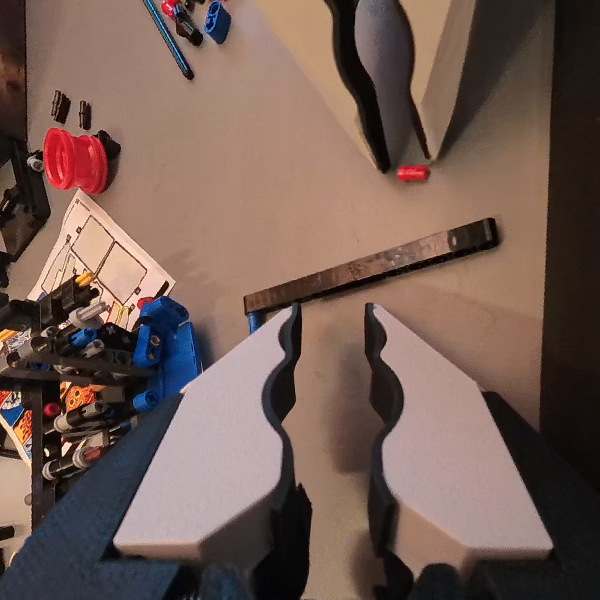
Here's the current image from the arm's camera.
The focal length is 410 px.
Is the surface at [410, 130] located more distant from the camera compared to the surface at [233, 8]? Write 1 for yes and 0 for no.
0
Could you estimate how far the surface at [565, 302] is from the camera? Use a full sentence.
In this image, the depth of the surface at [565, 302] is roughly 0.109 metres.
Distance of the surface at [384, 158] from the lens? Use a full sentence.
The distance from the camera to the surface at [384, 158] is 0.156 metres.
For the surface at [82, 383] and the surface at [227, 45], whose distance to the camera is larger? Use a full sentence.
As for the surface at [82, 383] and the surface at [227, 45], the farther away is the surface at [227, 45].
How far from the surface at [234, 142] is the surface at [82, 383]? Use a full sentence.
The distance from the surface at [82, 383] to the surface at [234, 142] is 0.130 metres.
